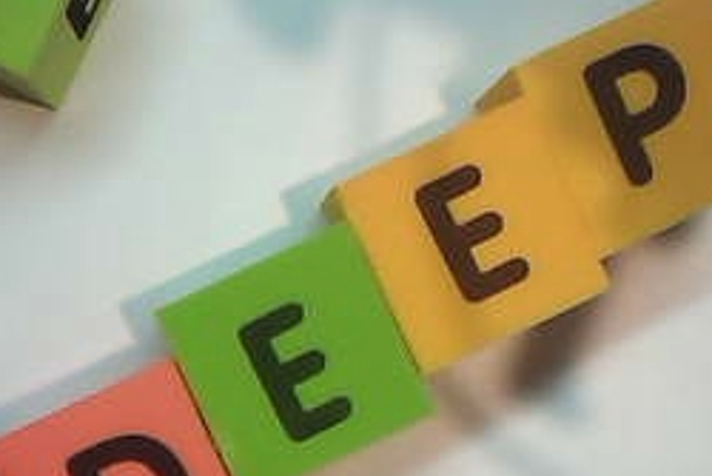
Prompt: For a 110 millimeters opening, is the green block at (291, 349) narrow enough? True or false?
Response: True

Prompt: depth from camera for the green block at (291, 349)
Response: 30.2 centimeters

